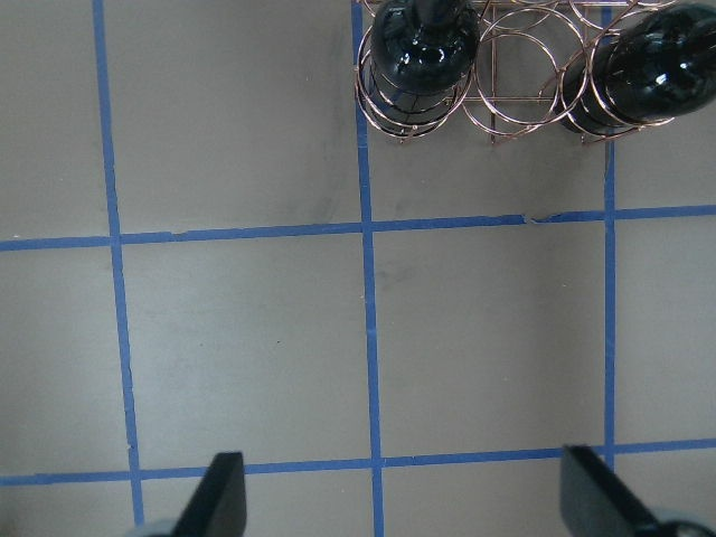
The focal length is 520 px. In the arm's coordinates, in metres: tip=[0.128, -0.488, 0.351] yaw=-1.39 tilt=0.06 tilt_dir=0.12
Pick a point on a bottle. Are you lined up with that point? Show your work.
Bottle: at (655, 73)
Where the gripper would land: (373, 314)
Error right in the picture ≈ 0.183 m
Error up in the picture ≈ 0.177 m
Picture right, in the arm's axes = (cos(yaw), sin(yaw)) = (cos(-1.39), sin(-1.39)) = (0.180, -0.984)
Picture up, in the arm's axes = (-sin(yaw), cos(yaw)) = (0.984, 0.180)
Move = error right · picture right + error up · picture up = 0.183 · (0.180, -0.984) + 0.177 · (0.984, 0.180) = (0.207, -0.148) m
Target = tip + move = (0.128, -0.488) + (0.207, -0.148) = (0.335, -0.636) m
Length of the move = √(0.207² + (-0.148)²) = 0.254 m
Lined up (within 0.02 m)? 0.254 ≥ 0.02, so no
